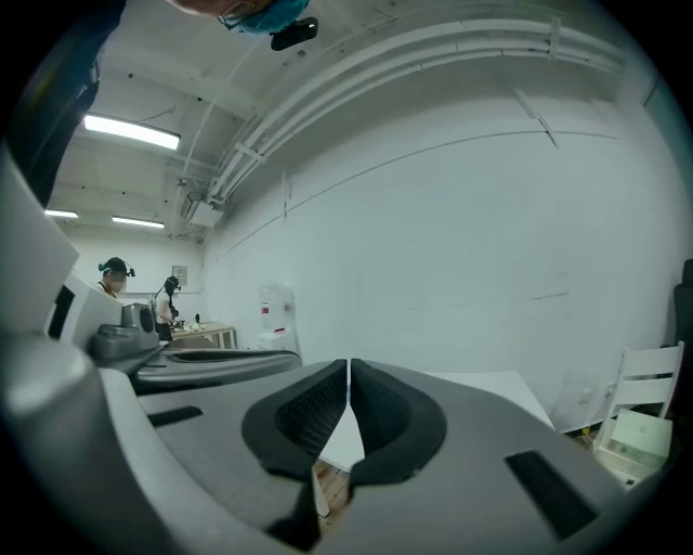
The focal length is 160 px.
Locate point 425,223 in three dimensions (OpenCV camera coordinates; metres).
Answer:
(0.477, -0.334, 0.932)

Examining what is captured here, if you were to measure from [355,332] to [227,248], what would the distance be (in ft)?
9.850

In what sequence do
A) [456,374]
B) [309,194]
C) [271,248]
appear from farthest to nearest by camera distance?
[271,248], [309,194], [456,374]

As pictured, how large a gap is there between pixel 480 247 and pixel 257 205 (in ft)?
8.658

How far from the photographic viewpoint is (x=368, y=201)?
1.148m

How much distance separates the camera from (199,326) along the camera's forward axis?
2.371 meters

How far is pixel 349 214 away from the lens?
1.243m

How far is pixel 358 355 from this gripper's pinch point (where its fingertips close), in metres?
1.191

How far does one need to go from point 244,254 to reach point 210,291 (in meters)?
2.438

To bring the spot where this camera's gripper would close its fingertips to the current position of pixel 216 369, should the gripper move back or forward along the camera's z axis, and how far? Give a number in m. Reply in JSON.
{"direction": "back", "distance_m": 0.039}

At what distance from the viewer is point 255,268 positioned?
206.2 centimetres

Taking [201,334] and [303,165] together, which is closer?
[303,165]

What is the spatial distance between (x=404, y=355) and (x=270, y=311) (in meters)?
1.215

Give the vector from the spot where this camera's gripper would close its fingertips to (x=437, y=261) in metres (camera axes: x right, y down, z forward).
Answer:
(0.539, -0.148, 0.787)

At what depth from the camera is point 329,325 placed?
1.334m

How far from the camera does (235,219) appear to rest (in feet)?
8.491

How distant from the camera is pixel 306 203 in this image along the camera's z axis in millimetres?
1514

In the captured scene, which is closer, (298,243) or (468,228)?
(468,228)

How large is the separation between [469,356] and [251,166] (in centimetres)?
268.6

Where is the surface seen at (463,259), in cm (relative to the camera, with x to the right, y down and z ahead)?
(65.7, -10.3, 81.1)

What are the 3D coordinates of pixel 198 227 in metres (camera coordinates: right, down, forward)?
(-4.113, -1.399, 3.476)

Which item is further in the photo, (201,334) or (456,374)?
(201,334)

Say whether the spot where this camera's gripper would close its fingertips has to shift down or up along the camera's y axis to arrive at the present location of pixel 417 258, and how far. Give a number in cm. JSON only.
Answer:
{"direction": "up", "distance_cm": 17.2}

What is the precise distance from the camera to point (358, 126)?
1199mm

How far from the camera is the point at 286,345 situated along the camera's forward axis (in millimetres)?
1476

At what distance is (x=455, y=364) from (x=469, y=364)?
0.273ft

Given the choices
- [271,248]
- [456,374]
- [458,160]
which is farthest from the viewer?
[271,248]
